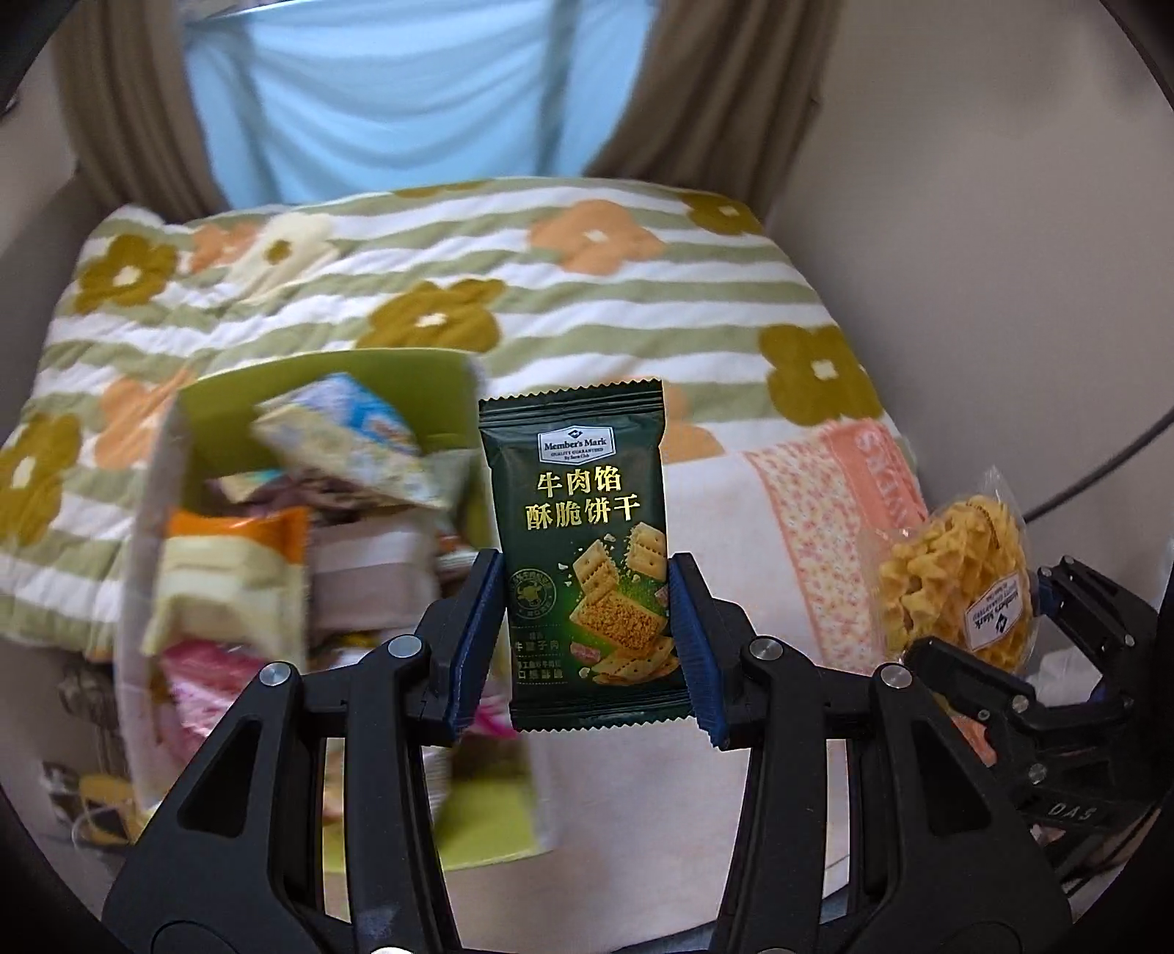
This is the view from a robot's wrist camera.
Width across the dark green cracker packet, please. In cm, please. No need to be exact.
4

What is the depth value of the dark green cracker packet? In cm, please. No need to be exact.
12

